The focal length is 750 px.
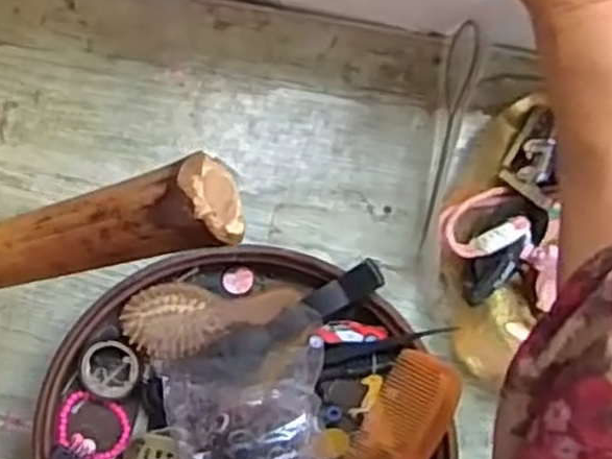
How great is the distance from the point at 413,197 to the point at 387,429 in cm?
17.4

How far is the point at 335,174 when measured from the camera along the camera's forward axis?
24.24 inches

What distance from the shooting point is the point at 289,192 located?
0.61 m

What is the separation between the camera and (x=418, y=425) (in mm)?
553

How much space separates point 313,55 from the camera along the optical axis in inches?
24.46

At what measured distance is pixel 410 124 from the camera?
2.003ft

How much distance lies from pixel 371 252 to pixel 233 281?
4.35 inches

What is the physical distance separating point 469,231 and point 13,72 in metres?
0.38

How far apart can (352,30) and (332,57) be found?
0.02m

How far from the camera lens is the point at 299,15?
62.7 cm

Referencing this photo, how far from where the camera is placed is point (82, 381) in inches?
21.71

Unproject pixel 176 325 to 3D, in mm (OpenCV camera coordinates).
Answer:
(-95, 71, 549)

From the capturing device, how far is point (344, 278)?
0.54 meters

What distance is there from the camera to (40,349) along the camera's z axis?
1.881 ft

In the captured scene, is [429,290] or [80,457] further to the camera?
[429,290]

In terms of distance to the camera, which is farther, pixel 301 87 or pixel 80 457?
pixel 301 87

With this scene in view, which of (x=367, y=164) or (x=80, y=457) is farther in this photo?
(x=367, y=164)

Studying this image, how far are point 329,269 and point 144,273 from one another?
5.20 inches

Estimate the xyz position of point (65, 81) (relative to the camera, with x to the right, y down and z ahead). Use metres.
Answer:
(-0.195, -0.121, 0.601)

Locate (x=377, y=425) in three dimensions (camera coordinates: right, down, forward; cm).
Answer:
(4.9, 14.3, 56.8)
